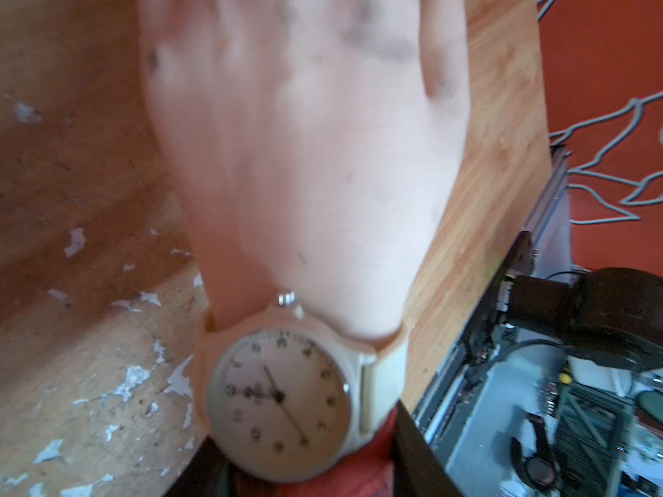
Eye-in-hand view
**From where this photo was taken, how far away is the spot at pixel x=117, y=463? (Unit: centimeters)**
About 12.2 centimeters

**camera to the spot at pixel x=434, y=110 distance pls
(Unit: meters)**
About 0.068 meters

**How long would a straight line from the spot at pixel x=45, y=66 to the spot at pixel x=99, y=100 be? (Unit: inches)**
About 0.7 inches

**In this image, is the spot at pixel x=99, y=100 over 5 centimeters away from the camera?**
Yes

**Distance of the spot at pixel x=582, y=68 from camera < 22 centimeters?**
No

